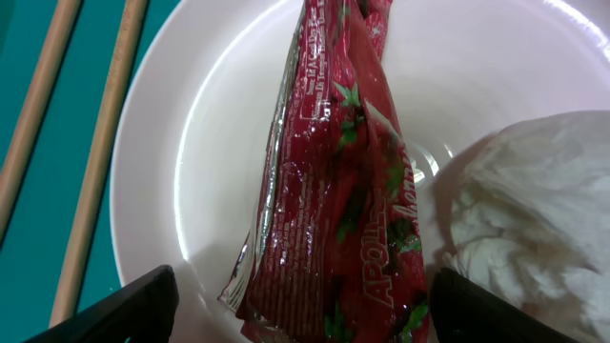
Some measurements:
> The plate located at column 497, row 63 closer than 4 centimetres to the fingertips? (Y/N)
N
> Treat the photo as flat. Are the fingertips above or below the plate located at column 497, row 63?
below
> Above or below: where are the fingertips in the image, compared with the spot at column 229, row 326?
above
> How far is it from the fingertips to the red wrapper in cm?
1.6 centimetres
